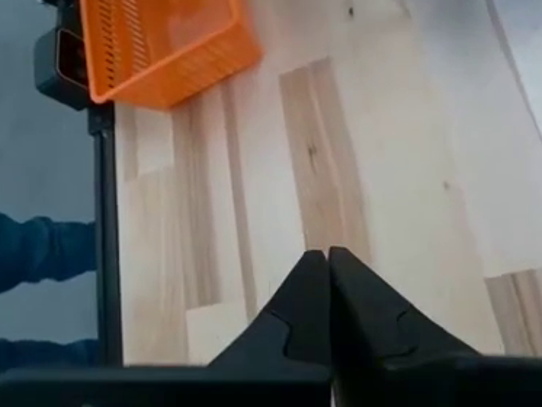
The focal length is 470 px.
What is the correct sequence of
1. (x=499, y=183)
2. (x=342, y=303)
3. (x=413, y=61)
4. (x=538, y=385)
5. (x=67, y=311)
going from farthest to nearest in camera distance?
1. (x=67, y=311)
2. (x=413, y=61)
3. (x=499, y=183)
4. (x=342, y=303)
5. (x=538, y=385)

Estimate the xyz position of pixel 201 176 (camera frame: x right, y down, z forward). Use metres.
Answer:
(-0.048, -0.019, 0.323)

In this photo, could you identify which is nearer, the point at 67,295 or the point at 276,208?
the point at 276,208

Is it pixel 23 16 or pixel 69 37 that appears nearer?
pixel 69 37

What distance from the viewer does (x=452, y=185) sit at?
0.248 meters

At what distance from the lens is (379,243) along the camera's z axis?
0.259 metres

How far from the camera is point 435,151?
25.6cm

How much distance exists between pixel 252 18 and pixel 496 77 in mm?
172

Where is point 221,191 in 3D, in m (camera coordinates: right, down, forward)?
(-0.033, -0.008, 0.313)

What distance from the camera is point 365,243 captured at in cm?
26.2

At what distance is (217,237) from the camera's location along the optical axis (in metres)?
0.307

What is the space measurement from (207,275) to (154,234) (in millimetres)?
54

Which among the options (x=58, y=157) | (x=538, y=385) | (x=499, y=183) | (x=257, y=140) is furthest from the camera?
(x=58, y=157)

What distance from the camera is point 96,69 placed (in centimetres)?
31.3

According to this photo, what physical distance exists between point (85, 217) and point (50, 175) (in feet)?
0.901

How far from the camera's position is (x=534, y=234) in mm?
226

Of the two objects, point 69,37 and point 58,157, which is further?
point 58,157

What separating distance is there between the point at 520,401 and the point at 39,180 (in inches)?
76.40

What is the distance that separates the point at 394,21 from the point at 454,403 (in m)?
0.279

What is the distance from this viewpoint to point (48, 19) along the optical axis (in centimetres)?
198.4

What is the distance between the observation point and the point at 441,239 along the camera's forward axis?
0.245 m

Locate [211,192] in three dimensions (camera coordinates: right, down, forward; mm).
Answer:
(-40, -7, 317)

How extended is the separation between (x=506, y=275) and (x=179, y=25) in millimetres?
290
